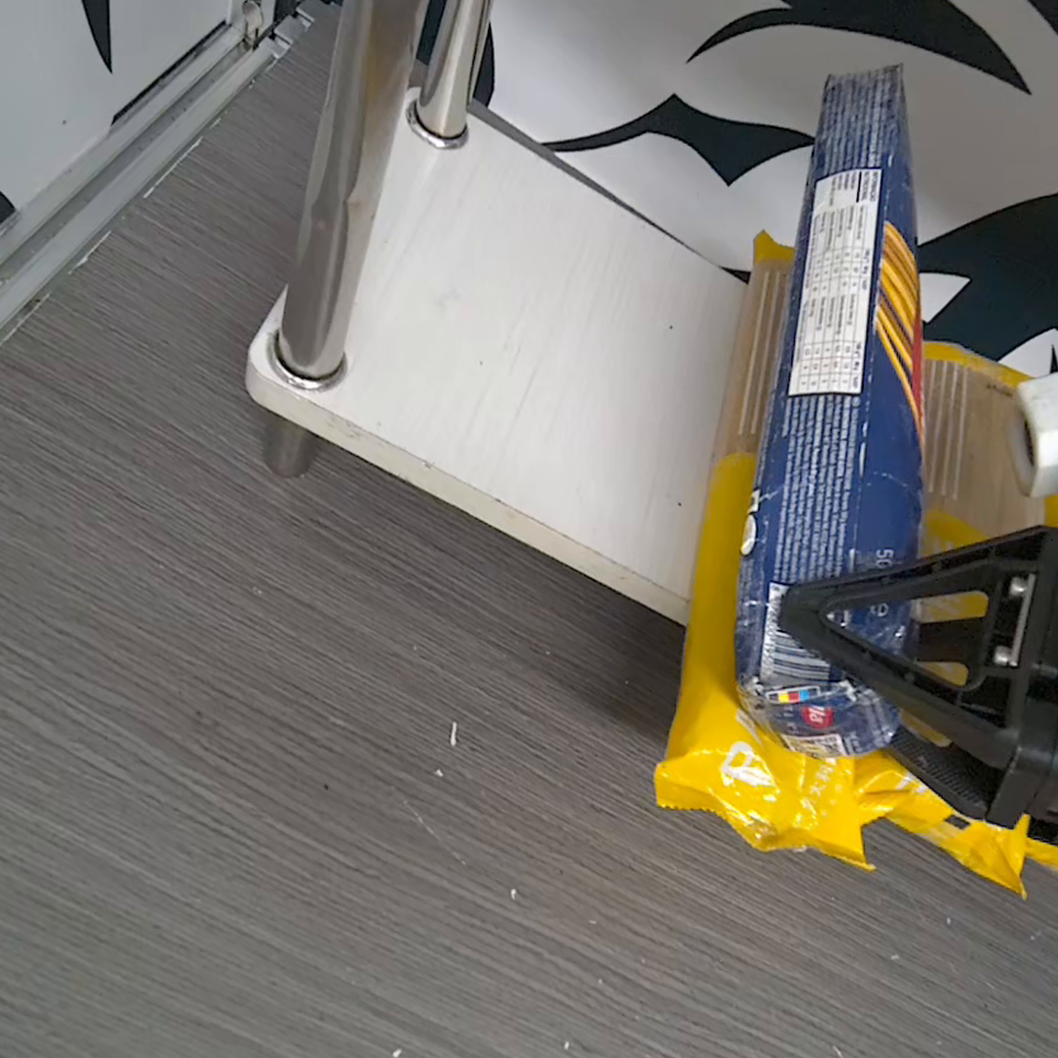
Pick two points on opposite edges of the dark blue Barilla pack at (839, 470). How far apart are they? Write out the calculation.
Actual size ≈ 27.3 cm
Opposite edges: (806, 752), (887, 69)
Size in pixels = √((887 - 806)² + (752 - 69)²) = 688 px
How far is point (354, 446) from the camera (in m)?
0.342
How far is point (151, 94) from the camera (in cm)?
50.0
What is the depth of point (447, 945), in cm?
33.3
